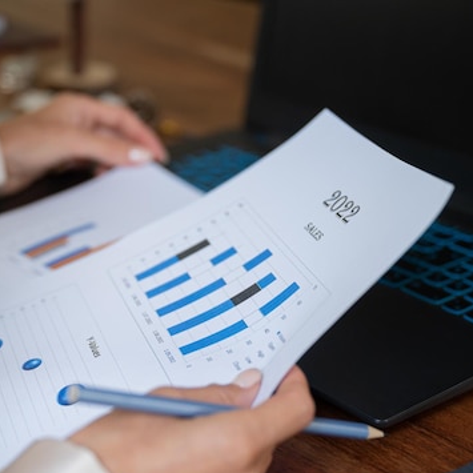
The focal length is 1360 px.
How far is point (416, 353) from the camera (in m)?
0.705
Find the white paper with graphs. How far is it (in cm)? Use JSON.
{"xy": [155, 311], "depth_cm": 69.7}
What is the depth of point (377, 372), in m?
0.690
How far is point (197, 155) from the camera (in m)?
0.973
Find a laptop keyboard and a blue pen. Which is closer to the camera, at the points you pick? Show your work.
Laptop keyboard: pixel (431, 257), depth ≈ 80.9 cm
Blue pen: pixel (199, 411), depth ≈ 60.3 cm
Compare the depths: 60.3 < 80.9
Closer to the camera: blue pen
